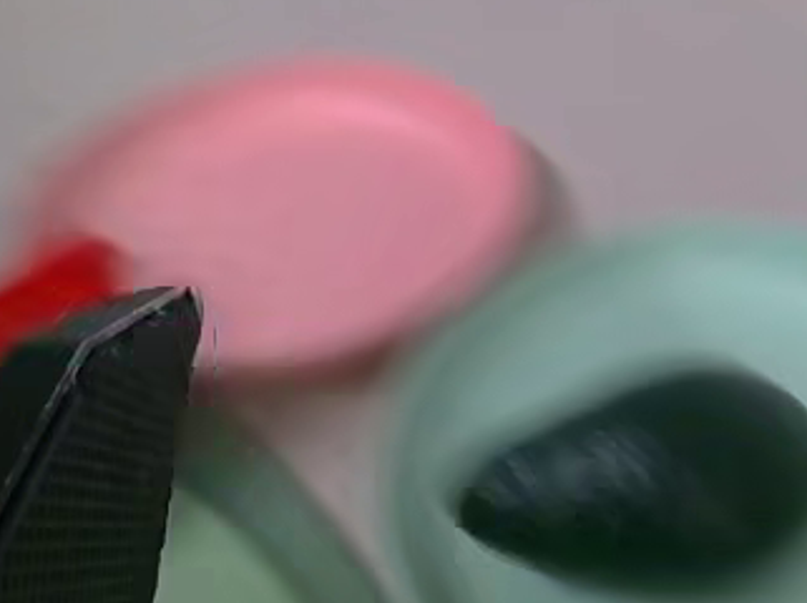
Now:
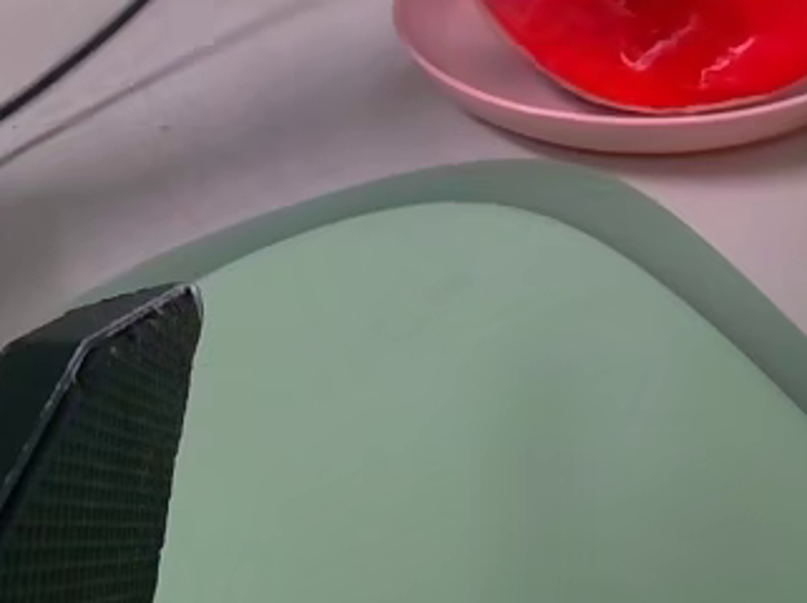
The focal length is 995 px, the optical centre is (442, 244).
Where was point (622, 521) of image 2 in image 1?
out of view
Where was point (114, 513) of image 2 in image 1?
on the gripper
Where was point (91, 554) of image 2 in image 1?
on the gripper
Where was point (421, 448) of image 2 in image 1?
out of view
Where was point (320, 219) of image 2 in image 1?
out of view
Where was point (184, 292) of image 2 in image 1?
on the gripper
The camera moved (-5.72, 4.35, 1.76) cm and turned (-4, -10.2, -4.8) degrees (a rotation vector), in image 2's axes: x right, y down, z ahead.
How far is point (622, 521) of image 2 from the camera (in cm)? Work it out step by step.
Same point in image 1: out of view, so can't triangulate
Estimated depth ≈ 21.0 cm
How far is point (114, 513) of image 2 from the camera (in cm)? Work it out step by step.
Same point in image 1: it moves with the camera, so can't triangulate
Estimated depth ≈ 7.7 cm
